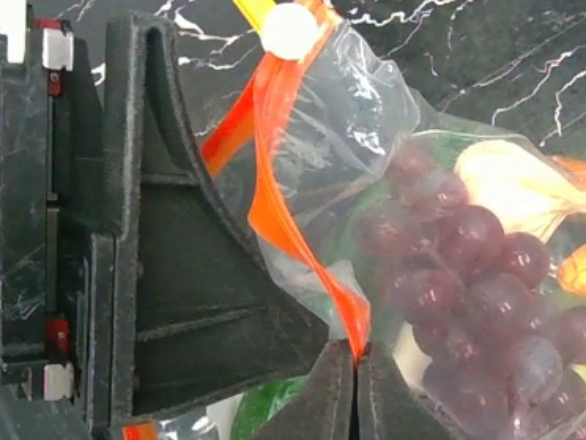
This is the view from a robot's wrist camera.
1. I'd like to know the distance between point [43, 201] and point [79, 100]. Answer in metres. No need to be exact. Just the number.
0.03
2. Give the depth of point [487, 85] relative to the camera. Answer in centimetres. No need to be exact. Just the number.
34
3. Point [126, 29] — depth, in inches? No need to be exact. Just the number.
6
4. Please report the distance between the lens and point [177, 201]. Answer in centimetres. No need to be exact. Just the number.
18
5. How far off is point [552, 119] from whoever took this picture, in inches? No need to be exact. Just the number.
13
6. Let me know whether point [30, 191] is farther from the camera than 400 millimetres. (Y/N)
N.
